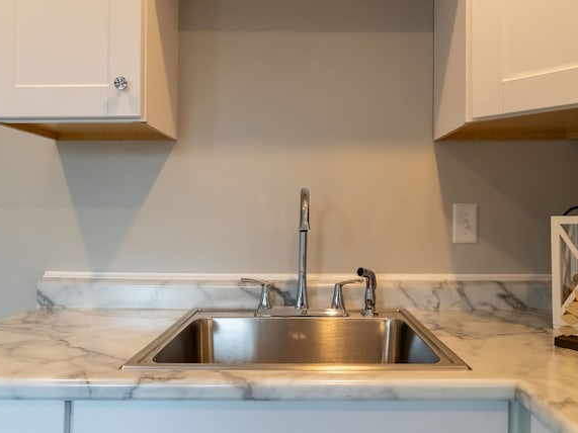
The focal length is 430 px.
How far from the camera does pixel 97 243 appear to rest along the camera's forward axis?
131 cm

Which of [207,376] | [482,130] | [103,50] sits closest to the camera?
[207,376]

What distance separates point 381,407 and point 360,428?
0.17 feet

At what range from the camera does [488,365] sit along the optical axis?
788mm

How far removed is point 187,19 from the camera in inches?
51.6

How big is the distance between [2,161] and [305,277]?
3.23 feet

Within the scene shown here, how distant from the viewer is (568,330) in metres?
0.90

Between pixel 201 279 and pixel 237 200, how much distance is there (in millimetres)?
261

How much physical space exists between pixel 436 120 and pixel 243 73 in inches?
23.7

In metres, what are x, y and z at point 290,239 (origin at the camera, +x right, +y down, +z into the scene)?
(0.00, 0.07, 1.31)

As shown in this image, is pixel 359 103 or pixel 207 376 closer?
pixel 207 376

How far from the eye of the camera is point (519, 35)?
93 centimetres

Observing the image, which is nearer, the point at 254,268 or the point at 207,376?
the point at 207,376

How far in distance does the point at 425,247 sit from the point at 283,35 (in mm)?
778

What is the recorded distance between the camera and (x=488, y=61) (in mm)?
970

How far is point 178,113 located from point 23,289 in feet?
2.35

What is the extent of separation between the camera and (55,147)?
1.31m

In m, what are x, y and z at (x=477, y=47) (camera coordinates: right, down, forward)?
(0.44, -0.39, 0.99)

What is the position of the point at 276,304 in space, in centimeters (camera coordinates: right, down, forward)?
(-4, 26, 127)

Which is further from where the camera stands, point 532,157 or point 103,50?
point 532,157

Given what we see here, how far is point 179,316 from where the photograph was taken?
3.92 feet

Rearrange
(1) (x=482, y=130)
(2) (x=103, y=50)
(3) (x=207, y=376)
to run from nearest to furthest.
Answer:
(3) (x=207, y=376), (2) (x=103, y=50), (1) (x=482, y=130)

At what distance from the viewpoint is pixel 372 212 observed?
1.30 meters
